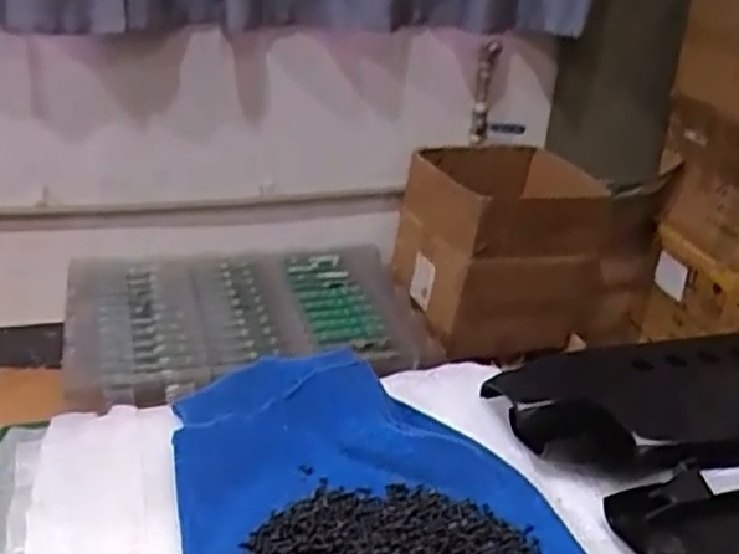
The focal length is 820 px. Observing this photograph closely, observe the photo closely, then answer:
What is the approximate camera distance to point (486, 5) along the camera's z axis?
1592mm

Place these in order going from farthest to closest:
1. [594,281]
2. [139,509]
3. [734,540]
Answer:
[594,281] > [139,509] > [734,540]

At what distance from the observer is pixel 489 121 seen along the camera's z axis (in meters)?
1.641

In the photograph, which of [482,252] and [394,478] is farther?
[482,252]

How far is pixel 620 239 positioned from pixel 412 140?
49.9 cm

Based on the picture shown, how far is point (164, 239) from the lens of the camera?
169.5cm

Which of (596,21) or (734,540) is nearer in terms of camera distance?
(734,540)

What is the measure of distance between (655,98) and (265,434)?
1.539m

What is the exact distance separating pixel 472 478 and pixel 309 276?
1.314 metres

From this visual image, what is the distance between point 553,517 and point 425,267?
1270 millimetres

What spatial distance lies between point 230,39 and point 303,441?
3.287ft

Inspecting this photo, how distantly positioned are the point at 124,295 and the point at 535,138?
884 millimetres

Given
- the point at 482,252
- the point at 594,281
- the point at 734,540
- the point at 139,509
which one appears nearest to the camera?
the point at 734,540

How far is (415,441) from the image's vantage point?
1.324 ft

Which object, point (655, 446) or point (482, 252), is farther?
point (482, 252)

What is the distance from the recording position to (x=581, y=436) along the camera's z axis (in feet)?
1.327

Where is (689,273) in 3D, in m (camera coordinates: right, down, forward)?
(0.641, -0.006, 1.663)

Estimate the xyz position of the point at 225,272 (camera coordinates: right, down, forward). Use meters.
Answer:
(-0.283, -0.009, 1.612)

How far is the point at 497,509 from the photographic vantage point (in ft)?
1.251

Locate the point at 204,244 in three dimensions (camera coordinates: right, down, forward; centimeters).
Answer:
(-34.7, -6.9, 172.7)

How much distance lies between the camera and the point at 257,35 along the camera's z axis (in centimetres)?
132.0

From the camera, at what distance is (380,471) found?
402mm

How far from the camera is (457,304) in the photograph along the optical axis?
1.620m
